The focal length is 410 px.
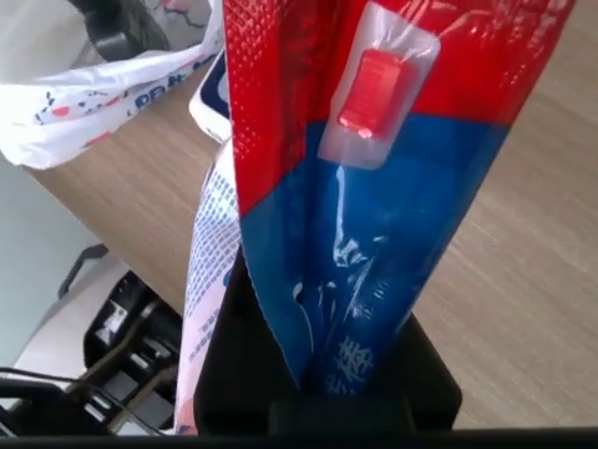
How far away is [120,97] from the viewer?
0.355 metres

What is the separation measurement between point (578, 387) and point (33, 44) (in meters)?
0.597

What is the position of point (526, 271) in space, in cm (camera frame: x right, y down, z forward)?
(19.1, 3.9, 36.1)

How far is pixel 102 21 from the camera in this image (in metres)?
0.309

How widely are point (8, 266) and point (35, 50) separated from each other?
3.532 feet

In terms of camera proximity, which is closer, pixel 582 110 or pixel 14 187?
pixel 582 110

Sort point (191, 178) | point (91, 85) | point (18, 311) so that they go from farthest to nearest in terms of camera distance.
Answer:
point (18, 311) > point (191, 178) > point (91, 85)

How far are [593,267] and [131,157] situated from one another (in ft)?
1.397

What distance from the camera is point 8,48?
1.249 ft

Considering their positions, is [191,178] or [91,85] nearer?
[91,85]

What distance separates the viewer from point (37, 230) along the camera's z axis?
121.0 centimetres

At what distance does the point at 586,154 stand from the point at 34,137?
18.91 inches

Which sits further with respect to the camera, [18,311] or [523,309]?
[18,311]

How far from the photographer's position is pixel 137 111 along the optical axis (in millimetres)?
391

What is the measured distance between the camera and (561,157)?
0.369 m

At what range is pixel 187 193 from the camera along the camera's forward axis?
0.387 metres

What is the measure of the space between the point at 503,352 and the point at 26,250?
1331 millimetres

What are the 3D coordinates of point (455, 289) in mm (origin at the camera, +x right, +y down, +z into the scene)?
(134, 56, 362)

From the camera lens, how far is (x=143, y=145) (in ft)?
1.299

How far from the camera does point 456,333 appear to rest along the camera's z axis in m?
0.359

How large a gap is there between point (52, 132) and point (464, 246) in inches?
14.81

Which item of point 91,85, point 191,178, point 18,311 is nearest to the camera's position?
point 91,85

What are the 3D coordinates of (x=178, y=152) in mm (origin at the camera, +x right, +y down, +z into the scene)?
(-119, -71, 392)
